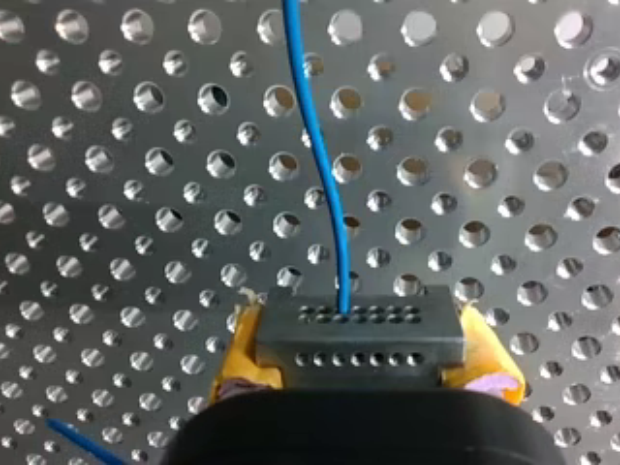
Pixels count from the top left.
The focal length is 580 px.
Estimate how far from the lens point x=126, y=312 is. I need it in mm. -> About 221mm.
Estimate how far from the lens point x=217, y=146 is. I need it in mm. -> About 185mm.
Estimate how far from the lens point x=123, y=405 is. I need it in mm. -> About 242mm.
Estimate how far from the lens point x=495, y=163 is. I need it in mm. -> About 171mm.
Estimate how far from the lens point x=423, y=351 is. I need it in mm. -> About 113mm.
